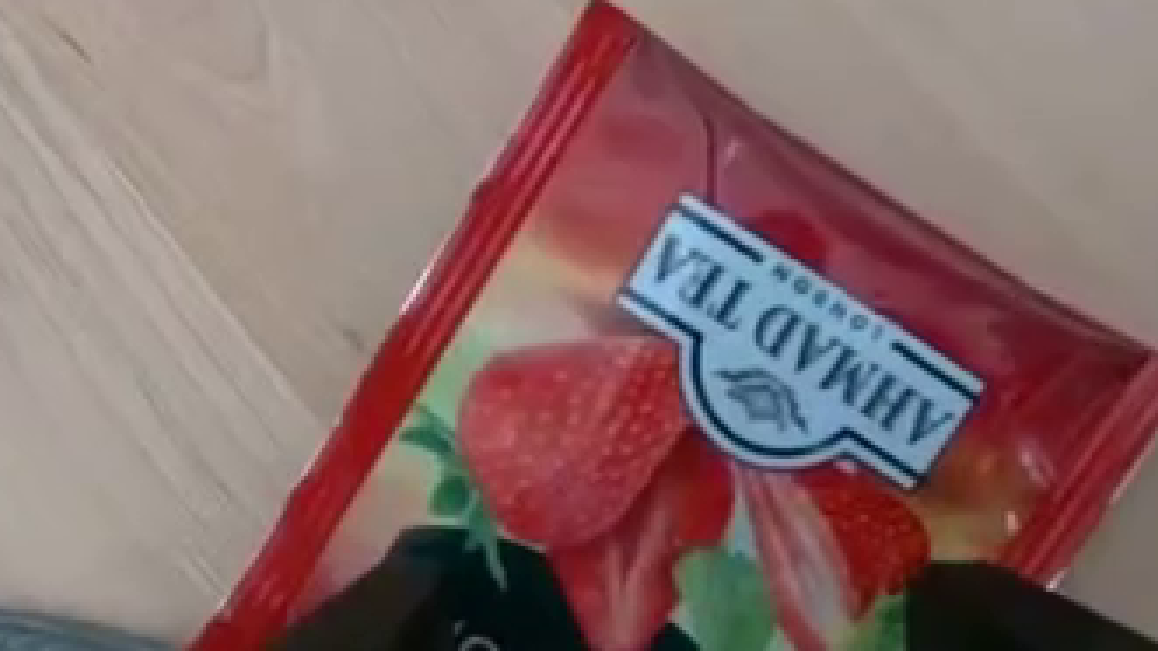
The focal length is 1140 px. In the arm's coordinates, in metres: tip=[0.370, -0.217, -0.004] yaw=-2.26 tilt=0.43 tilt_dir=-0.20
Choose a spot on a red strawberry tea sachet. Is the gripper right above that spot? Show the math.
Red strawberry tea sachet: pixel (725, 512)
Spot straight below the gripper: (684, 586)
Offset right in the picture ~ 0.005 m
Offset up in the picture ~ 0.008 m
Picture right, in the arm's axes = (cos(yaw), sin(yaw)) = (cos(-2.26), sin(-2.26)) = (-0.636, -0.772)
Picture up, in the arm's axes = (-sin(yaw), cos(yaw)) = (0.772, -0.636)
Move = offset right * picture right + offset up * picture up = 0.005 * (-0.636, -0.772) + 0.008 * (0.772, -0.636) = (0.003, -0.009) m
Target = tip + move = (0.370, -0.217) + (0.003, -0.009) = (0.373, -0.226) m
Distance to move = sqrt(0.003**2 + (-0.009)**2) = 0.009 m
Lined up (within 0.02 m)? 0.009 < 0.02, so yes
